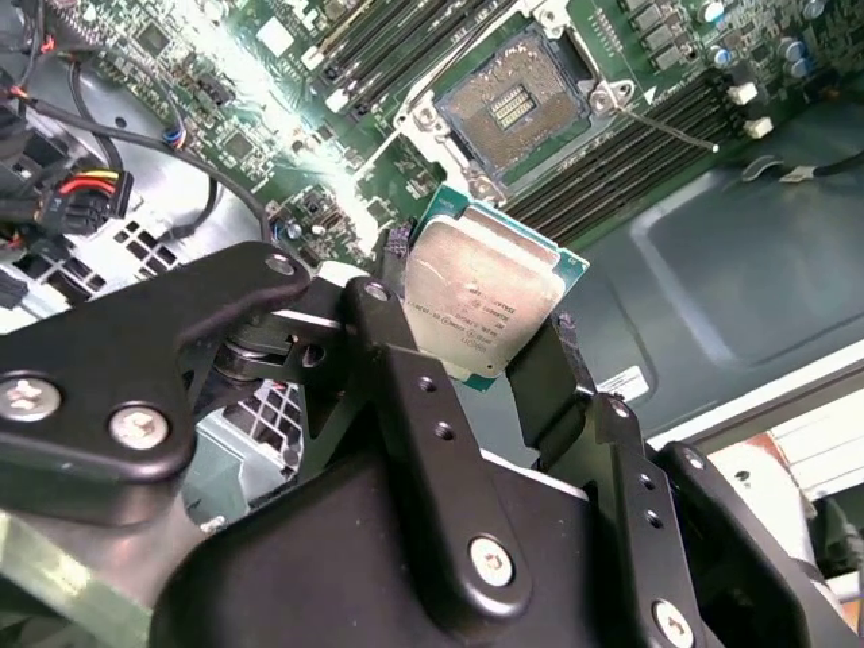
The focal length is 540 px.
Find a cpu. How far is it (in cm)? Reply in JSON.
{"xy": [497, 286], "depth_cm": 14.6}
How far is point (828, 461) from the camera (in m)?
0.45
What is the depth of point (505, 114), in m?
0.26
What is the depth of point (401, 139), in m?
0.27
